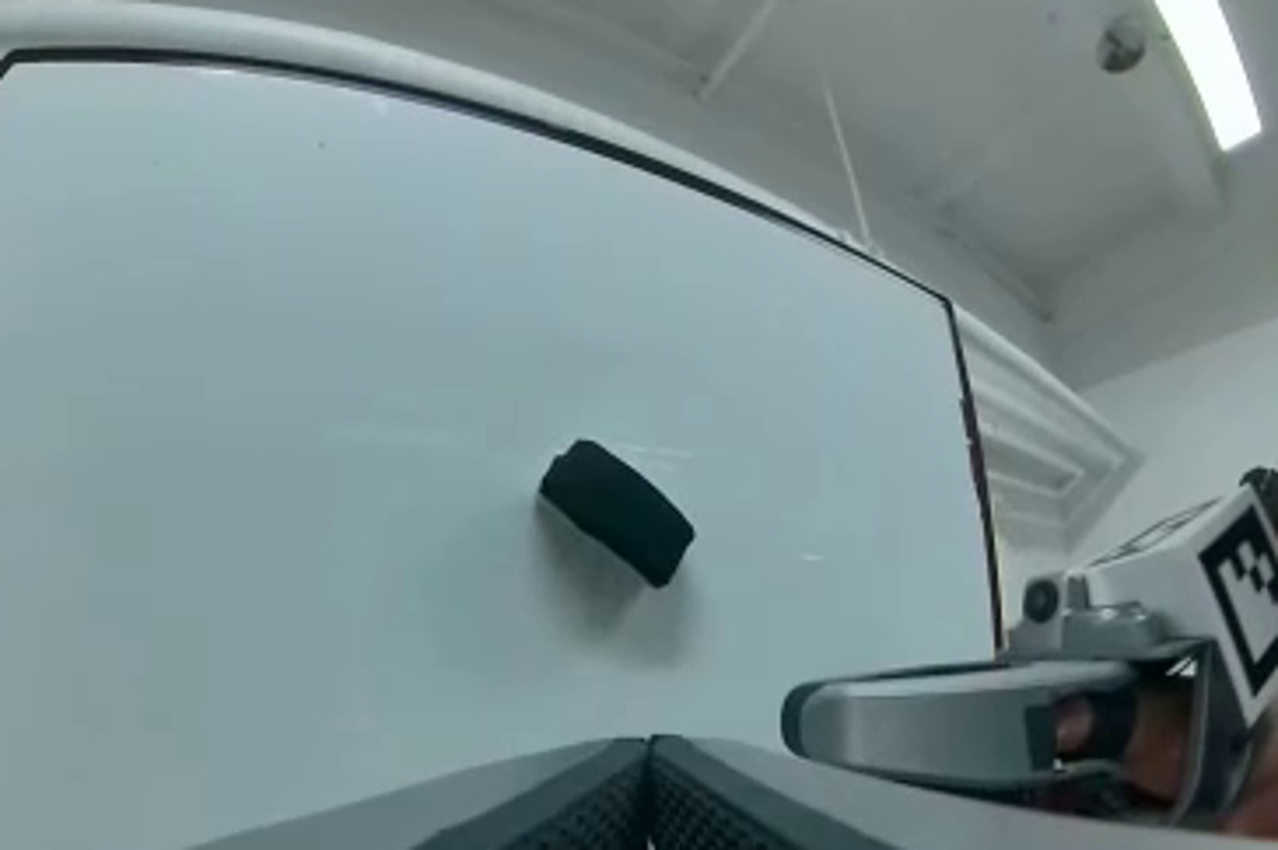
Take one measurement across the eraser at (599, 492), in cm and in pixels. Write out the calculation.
Real span ≈ 11.3 cm
Edge pixels: (554, 458), (682, 557)
Span in the image = √((682 − 554)² + (557 − 458)²) = 162 px
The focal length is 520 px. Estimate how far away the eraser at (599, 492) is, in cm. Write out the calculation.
Depth = focal length × real span / span in the image = 520 × 11.3 / 162 = 36.3 cm
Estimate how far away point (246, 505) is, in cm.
28.5
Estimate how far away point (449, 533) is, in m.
0.340
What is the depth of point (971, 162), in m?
2.160
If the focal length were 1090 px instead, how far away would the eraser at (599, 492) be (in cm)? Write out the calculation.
Depth = focal length × real span / span in the image = 1090 × 11.3 / 162 = 76.0 cm
